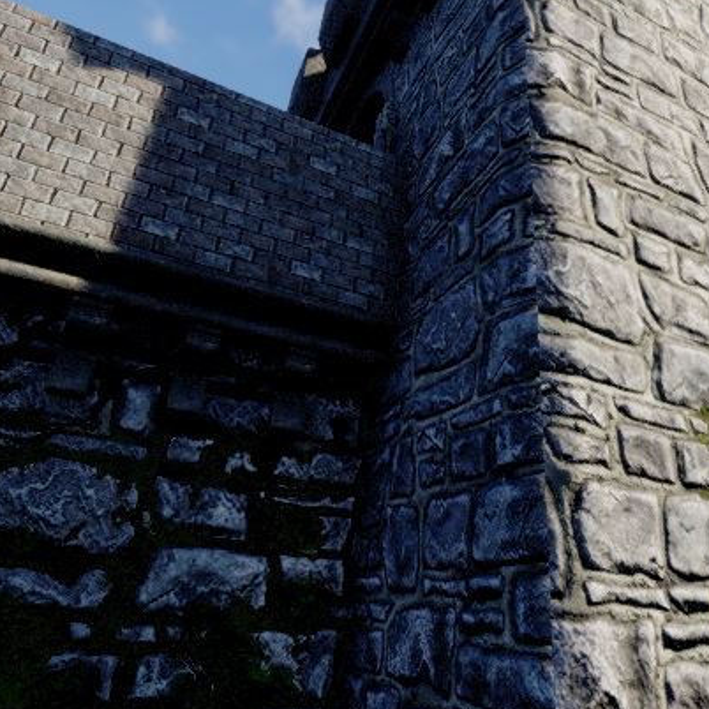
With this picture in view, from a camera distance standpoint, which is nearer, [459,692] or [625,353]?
[459,692]

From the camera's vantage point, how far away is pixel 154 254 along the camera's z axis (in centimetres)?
571

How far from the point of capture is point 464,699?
12.4 ft

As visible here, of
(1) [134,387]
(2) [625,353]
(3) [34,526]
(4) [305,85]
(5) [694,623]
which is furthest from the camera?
(4) [305,85]

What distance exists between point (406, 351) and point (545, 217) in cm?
216

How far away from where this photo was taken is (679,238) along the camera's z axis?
16.2 ft

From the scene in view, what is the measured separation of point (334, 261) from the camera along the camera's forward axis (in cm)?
644

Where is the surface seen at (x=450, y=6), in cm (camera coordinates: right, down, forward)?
(131, -474, 730)

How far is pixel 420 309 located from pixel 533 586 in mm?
3125

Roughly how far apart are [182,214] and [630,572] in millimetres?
5130

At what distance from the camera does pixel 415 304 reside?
6.08 meters

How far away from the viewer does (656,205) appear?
499 centimetres

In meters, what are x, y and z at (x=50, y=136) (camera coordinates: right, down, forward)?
(-2.91, -2.13, 5.72)

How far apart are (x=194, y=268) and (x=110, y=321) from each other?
37.4 inches

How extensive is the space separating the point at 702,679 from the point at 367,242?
5.12 metres

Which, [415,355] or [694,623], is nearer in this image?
[694,623]

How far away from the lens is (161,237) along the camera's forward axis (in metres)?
5.79

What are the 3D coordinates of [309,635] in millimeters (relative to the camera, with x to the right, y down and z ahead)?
(-393, 2636, 5583)

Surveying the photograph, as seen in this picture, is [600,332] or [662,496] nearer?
[662,496]

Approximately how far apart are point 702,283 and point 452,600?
3.56 metres

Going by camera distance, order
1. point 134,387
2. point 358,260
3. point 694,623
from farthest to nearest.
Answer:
point 358,260, point 134,387, point 694,623

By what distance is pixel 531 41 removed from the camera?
526cm

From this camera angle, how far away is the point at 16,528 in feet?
16.6
